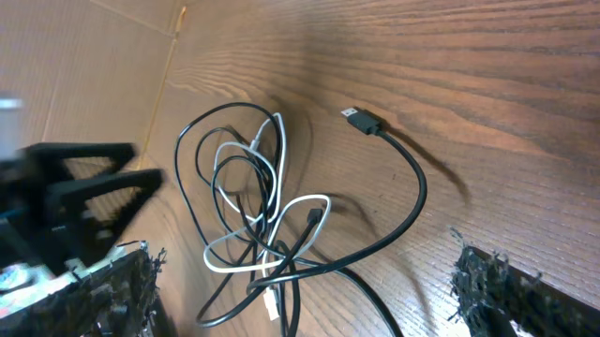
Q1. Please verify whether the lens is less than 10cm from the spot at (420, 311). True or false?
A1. false

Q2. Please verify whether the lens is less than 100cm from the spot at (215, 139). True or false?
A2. true

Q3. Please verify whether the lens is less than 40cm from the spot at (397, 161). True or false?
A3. true

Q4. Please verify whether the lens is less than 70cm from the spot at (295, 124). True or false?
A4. true

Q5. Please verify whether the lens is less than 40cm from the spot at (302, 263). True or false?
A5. true

